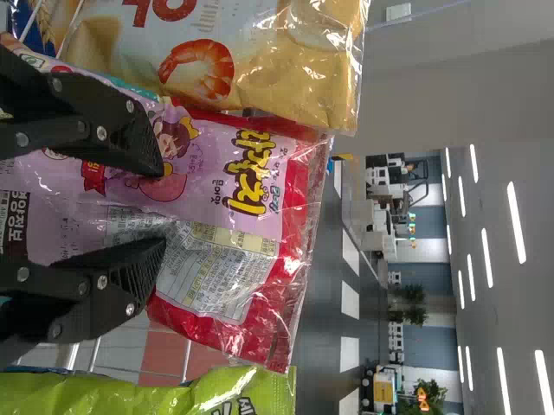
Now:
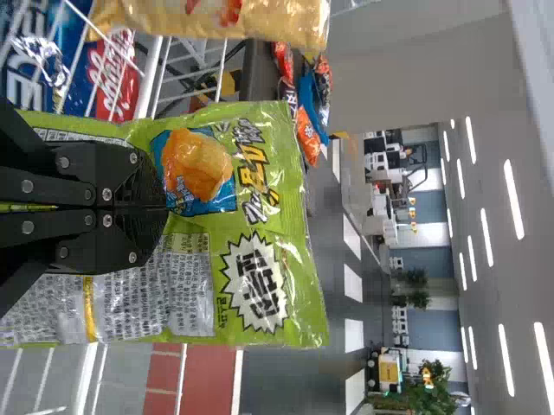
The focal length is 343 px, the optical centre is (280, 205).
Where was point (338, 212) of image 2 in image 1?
[338, 227]
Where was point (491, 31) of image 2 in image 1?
[505, 60]
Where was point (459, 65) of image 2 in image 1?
[470, 92]
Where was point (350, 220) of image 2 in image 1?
[349, 236]
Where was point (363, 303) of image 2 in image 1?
[360, 319]
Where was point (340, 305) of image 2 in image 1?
[336, 322]
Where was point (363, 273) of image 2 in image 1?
[360, 289]
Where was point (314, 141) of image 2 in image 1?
hidden
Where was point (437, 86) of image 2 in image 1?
[446, 112]
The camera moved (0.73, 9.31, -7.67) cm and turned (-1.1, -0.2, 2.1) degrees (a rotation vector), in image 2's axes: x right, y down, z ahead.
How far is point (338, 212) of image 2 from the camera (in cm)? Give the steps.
Same point in image 1: (338, 227)
Lens distortion: small
Corrected for the turn = (338, 227) rotated by (1.1, 0.2, -2.1) degrees = (340, 218)
Shift in y = 218 − 212 = 6 px, too small to triangulate
Estimated depth ≈ 552.5 cm
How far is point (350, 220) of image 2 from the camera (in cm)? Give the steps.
Same point in image 1: (349, 236)
Lens distortion: small
Corrected for the turn = (349, 236) rotated by (1.1, 0.2, -2.1) degrees = (351, 227)
Shift in y = 227 − 220 = 7 px, too small to triangulate
Estimated depth ≈ 621.2 cm
